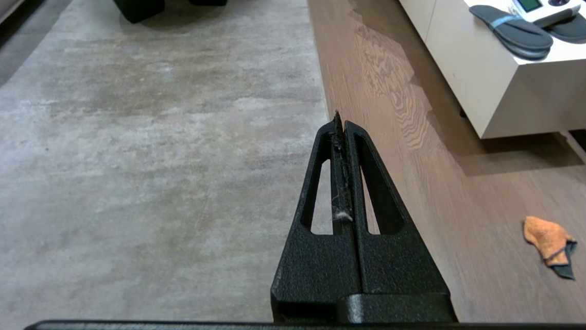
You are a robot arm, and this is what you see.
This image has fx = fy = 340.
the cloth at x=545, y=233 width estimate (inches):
3.8
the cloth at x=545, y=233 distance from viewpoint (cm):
95.4
